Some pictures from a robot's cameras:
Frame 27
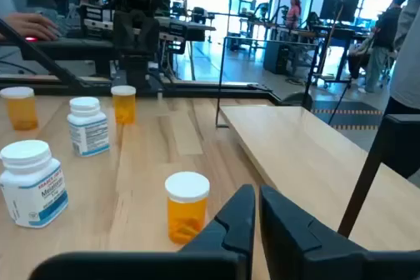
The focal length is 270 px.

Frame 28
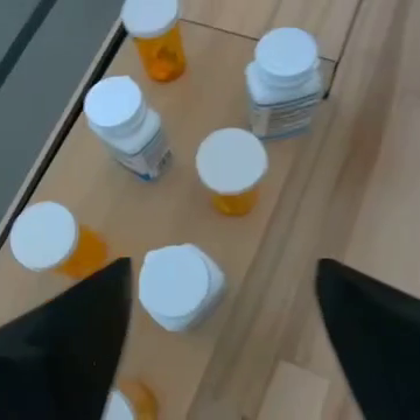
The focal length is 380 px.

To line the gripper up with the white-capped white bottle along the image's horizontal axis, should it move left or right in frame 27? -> left
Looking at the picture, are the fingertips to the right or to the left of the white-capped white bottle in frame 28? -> left
